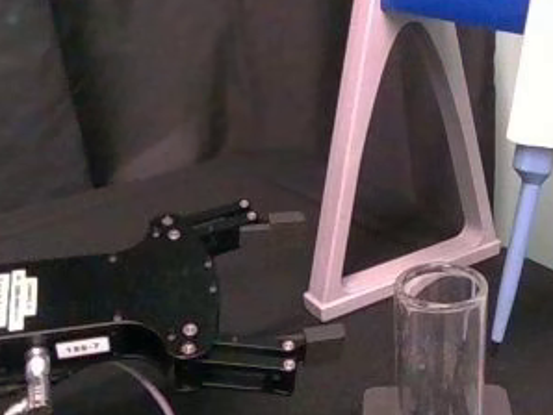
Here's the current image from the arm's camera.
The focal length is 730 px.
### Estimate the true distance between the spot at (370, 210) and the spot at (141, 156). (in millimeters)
265 millimeters or so.

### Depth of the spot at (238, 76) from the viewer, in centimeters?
Around 80.9 centimeters.

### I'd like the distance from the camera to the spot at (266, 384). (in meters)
The spot at (266, 384) sits about 0.331 meters away.

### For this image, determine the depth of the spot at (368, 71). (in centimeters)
Maybe 46.0 centimeters.

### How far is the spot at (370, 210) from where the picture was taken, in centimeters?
It's 67.0 centimeters away.

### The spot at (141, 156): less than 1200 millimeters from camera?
yep

